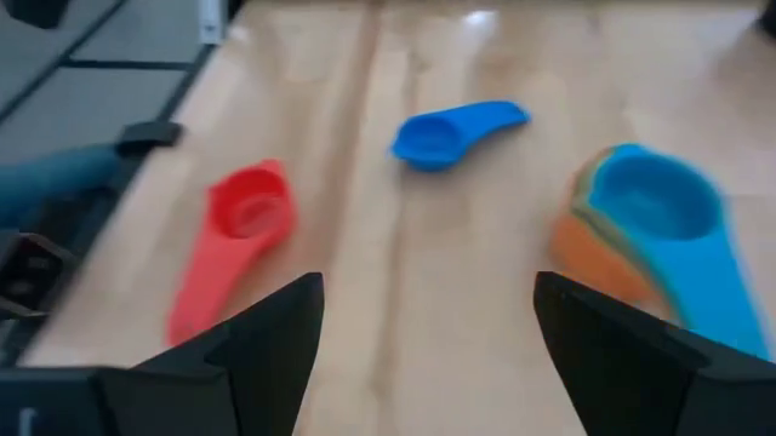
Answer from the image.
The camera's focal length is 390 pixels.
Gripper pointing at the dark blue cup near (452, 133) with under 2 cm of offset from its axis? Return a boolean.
False
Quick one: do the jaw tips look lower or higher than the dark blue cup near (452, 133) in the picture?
Lower
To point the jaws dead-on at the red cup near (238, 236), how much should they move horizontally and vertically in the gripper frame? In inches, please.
4.5 left, 1.9 down
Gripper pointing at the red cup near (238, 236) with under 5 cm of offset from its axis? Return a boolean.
False
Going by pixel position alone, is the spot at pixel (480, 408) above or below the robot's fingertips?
Below
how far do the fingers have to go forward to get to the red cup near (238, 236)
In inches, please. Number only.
6.0
